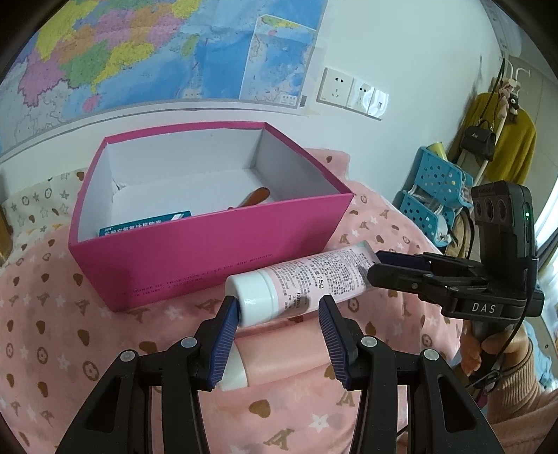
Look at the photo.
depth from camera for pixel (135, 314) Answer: 17.3 centimeters
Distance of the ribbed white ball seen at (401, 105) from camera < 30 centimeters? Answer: not in this picture
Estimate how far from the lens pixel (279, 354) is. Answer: 16.4 centimeters
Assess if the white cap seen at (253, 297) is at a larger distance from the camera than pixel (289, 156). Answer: no
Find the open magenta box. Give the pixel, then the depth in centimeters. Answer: (216, 258), 19.7 centimeters
